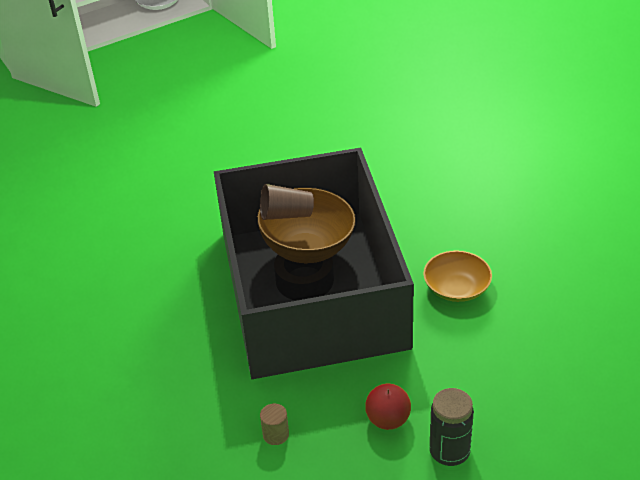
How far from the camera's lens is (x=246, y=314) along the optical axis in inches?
66.41

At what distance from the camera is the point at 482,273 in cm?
194.5

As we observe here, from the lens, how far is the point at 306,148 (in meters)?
2.296

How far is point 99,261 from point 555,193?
0.970m

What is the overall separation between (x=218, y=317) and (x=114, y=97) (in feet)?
2.704

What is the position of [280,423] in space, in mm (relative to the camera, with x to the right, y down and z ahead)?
(-65, 304, 1657)

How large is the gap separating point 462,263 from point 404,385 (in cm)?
31.8

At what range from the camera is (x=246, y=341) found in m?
1.731

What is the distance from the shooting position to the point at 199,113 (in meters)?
2.419

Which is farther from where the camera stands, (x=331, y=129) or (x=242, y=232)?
(x=331, y=129)

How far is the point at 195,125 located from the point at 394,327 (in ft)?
2.801

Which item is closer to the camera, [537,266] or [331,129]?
[537,266]

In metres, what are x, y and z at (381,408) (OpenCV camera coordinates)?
(0.102, 0.280, 1.661)

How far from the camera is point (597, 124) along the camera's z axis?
2.308 meters

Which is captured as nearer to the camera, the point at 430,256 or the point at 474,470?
the point at 474,470

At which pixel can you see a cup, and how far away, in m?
(285, 203), 1.888 m

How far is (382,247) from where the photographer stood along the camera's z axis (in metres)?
1.905

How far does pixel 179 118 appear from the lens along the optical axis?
240.8cm
